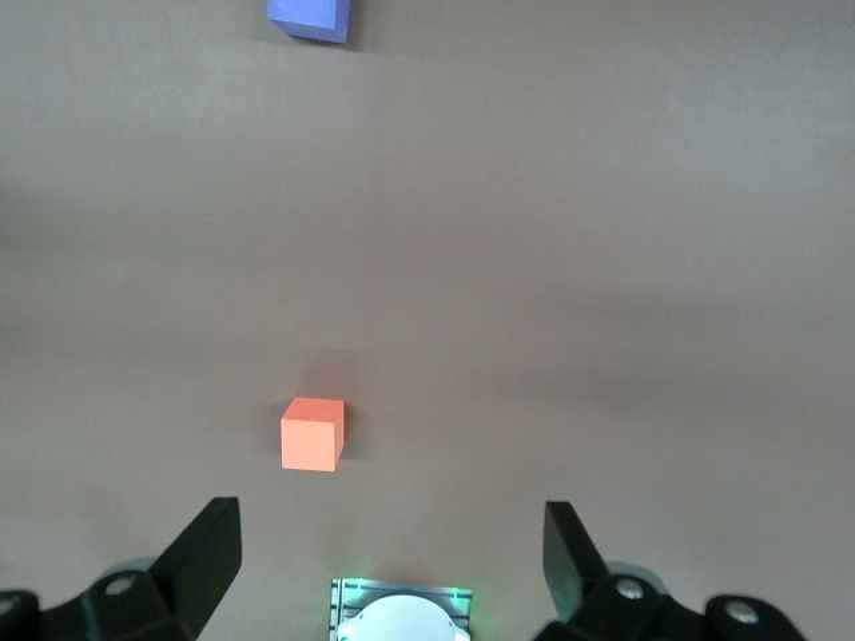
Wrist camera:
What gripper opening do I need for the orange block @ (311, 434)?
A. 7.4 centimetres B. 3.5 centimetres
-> A
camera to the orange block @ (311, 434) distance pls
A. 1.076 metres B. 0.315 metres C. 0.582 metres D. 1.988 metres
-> C
